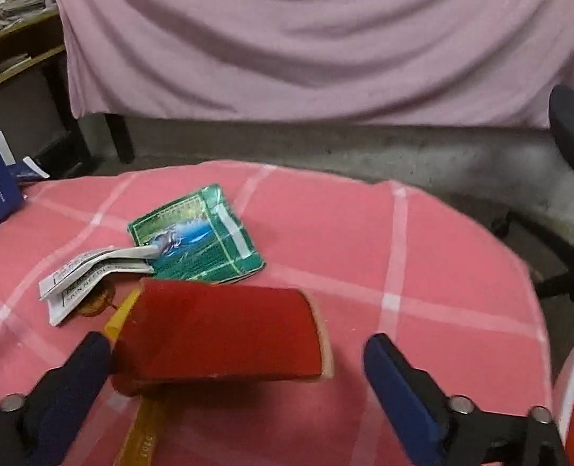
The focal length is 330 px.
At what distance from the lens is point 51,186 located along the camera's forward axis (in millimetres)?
257

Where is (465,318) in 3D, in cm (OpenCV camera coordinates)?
(9.9, 4.4, 15.5)

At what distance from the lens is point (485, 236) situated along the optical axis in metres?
0.21

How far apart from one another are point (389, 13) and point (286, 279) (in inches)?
31.44

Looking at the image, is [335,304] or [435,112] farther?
[435,112]

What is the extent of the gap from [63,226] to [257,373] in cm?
20.0

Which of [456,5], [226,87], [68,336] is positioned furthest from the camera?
[226,87]

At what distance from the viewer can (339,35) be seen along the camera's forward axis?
28.68 inches

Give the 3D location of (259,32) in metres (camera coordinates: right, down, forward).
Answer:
(-0.053, -0.538, 0.759)

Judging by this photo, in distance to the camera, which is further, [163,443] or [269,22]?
[269,22]

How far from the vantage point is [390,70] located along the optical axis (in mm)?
755

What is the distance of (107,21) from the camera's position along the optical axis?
0.74m

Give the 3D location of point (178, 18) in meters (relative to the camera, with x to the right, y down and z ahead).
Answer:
(-0.279, -0.616, 0.748)

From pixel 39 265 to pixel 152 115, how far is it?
0.94 m

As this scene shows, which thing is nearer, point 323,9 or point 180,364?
point 180,364

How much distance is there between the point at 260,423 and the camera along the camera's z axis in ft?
0.38

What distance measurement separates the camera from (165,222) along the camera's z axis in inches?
7.84

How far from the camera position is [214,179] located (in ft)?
0.81

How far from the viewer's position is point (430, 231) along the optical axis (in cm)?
19.9

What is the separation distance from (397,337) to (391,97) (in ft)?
2.63

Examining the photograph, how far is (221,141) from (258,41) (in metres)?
0.43

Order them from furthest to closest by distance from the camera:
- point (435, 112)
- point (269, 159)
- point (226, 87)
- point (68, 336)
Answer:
point (269, 159) → point (226, 87) → point (435, 112) → point (68, 336)

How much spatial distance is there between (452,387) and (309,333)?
0.08m
